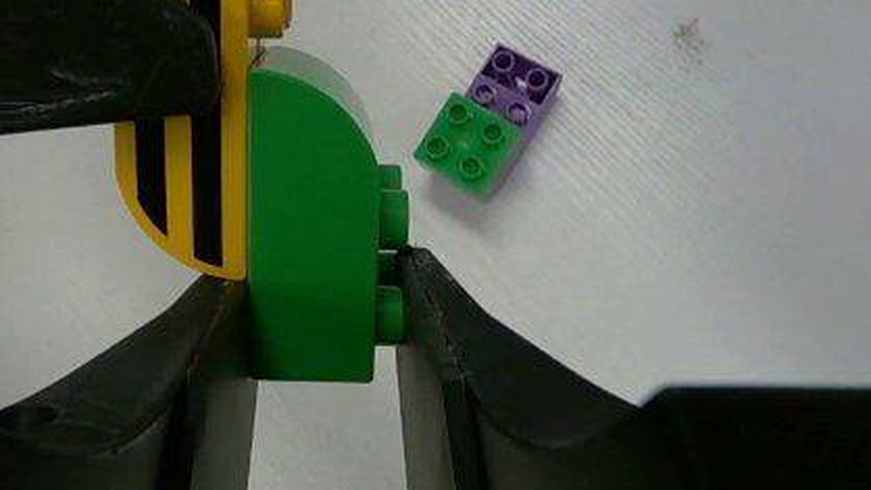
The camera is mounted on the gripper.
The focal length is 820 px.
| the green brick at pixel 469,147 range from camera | 32.4 centimetres |
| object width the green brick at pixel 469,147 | 3.5 centimetres |
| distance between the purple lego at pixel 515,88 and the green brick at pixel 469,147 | 4.2 centimetres |
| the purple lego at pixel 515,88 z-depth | 34.8 centimetres |
